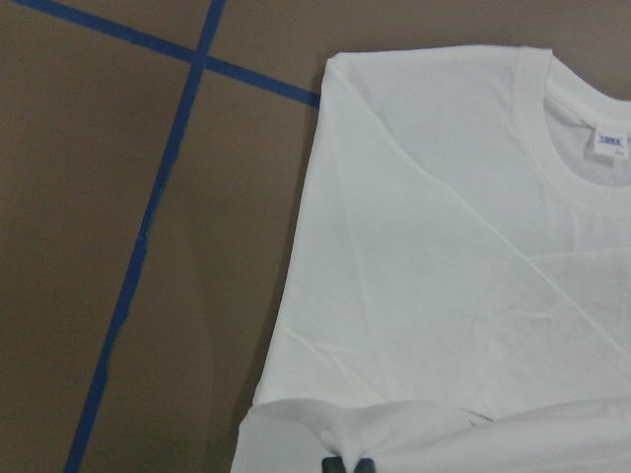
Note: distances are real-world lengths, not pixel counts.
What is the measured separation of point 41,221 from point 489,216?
1.092ft

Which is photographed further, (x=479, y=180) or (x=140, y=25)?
(x=479, y=180)

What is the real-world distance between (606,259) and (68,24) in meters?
0.454

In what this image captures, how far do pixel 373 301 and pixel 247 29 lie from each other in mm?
225

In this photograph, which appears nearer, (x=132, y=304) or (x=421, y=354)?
(x=132, y=304)

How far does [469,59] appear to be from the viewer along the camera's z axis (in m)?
0.365

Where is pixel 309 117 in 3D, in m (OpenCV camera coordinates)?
(-0.005, -0.092, 0.346)

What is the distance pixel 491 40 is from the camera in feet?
1.208

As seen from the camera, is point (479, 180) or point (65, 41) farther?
point (479, 180)

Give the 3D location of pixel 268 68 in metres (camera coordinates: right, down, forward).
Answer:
(-0.035, -0.128, 0.342)

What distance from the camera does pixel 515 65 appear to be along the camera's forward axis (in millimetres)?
371

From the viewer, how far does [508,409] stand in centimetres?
36.9

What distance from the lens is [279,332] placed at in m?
0.339

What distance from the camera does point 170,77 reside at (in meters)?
0.332

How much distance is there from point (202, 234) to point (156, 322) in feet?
0.235

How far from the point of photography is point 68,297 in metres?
0.321

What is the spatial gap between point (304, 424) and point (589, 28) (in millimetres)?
394

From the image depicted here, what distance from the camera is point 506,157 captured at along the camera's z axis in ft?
1.212

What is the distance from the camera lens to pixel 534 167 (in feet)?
1.223

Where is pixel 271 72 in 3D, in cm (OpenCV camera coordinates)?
(-3.3, -12.5, 34.3)

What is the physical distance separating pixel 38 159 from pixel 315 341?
23.4cm
